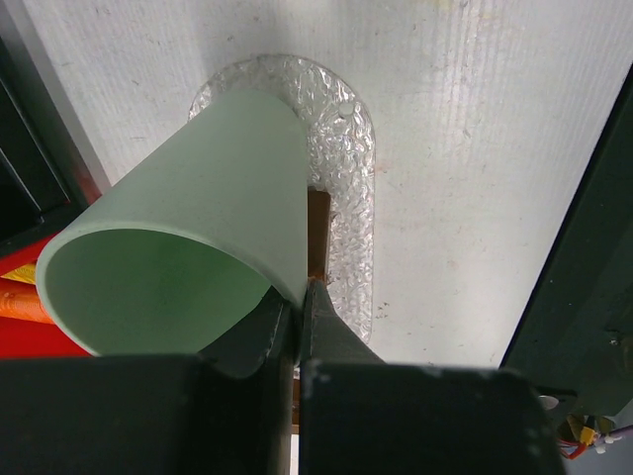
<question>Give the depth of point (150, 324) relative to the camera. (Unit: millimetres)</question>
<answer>Somewhere near 157 millimetres.</answer>
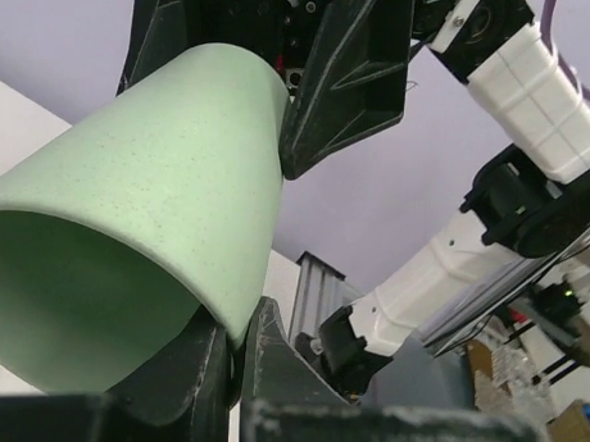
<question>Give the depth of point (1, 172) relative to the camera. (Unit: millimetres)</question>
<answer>Somewhere near 647 millimetres.</answer>
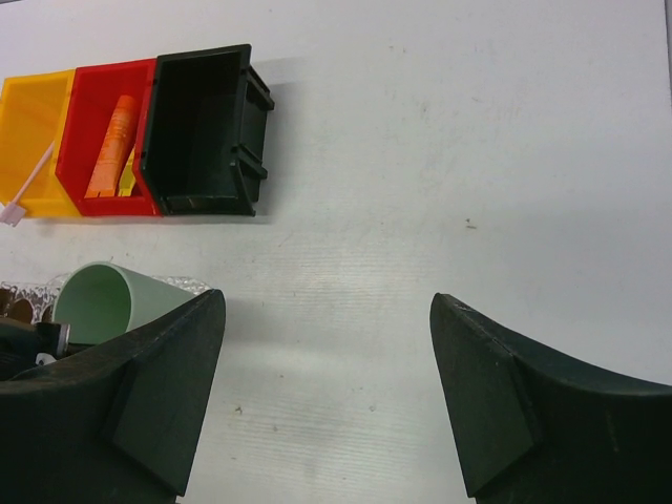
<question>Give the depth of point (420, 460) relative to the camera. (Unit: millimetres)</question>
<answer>Somewhere near 388 millimetres.</answer>
